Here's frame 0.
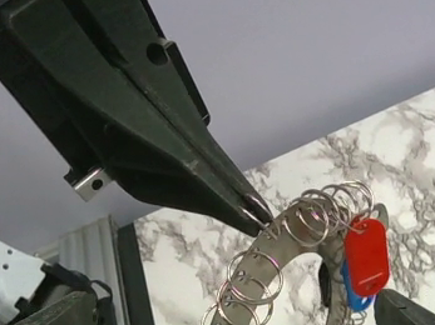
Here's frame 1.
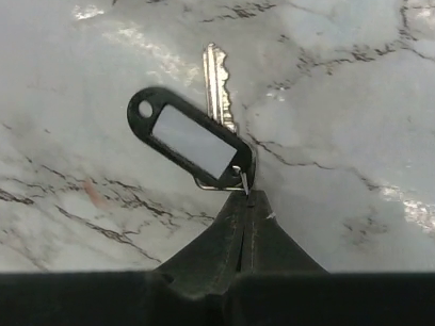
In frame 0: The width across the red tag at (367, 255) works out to 17 millimeters.
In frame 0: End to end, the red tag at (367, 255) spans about 36 millimeters.
